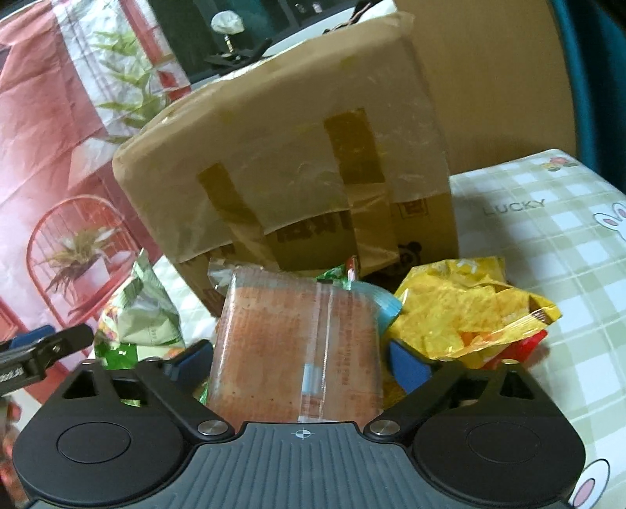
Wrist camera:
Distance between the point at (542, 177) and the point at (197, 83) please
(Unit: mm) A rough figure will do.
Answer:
That's roughly 1650 mm.
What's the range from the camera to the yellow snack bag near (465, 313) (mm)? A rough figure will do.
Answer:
About 136 mm from the camera.
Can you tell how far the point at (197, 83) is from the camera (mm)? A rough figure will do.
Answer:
1306 mm.
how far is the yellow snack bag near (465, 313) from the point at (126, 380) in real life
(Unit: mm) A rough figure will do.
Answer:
It's about 155 mm.
